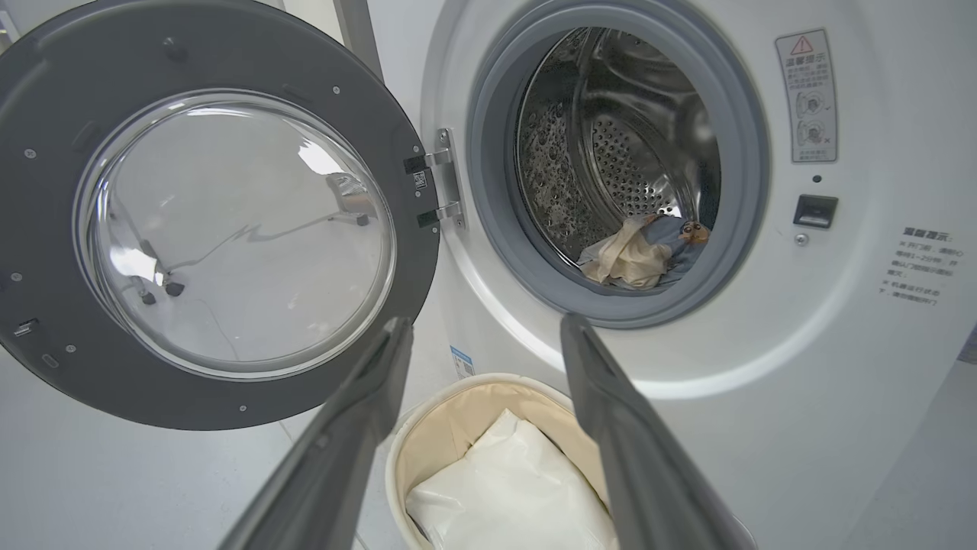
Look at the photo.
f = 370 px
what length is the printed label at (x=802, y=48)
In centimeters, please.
8.6 centimeters
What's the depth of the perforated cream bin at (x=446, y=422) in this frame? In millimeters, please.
574 millimeters
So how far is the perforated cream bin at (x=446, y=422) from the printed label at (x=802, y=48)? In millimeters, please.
573 millimeters
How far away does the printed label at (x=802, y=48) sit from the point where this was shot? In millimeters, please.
232 millimeters
